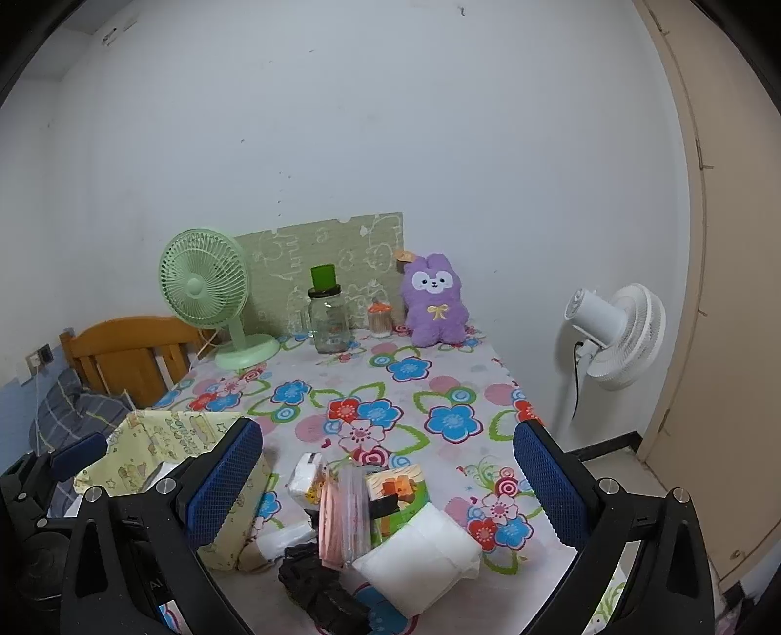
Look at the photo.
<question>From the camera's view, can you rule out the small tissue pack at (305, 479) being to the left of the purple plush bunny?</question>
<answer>no</answer>
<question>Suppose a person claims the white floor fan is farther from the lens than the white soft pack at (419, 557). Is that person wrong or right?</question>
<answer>right</answer>
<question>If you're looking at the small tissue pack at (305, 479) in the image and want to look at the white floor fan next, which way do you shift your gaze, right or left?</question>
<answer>right</answer>
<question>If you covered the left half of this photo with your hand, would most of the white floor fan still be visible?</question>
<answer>yes</answer>
